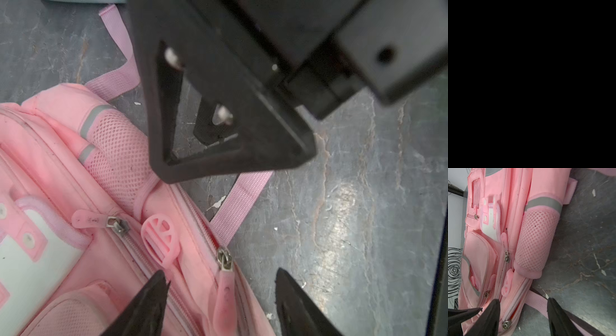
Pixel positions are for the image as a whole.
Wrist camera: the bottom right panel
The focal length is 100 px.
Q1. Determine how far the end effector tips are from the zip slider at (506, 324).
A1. 69 millimetres

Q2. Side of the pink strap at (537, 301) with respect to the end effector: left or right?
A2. right

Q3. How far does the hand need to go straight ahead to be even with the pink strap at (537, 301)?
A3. 51 millimetres

